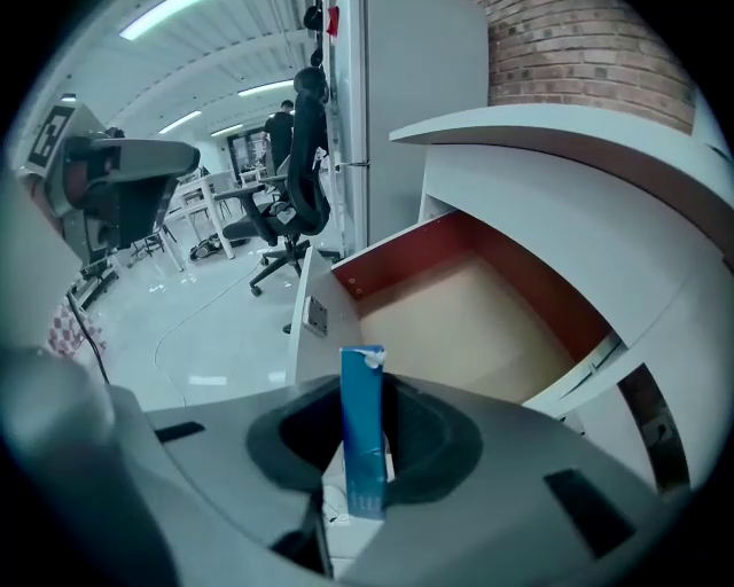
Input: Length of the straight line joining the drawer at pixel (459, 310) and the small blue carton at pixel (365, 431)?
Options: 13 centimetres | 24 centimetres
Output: 24 centimetres
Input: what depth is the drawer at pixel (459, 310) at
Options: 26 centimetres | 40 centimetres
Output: 26 centimetres
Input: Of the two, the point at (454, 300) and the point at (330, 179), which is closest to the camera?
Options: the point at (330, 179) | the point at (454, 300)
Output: the point at (454, 300)
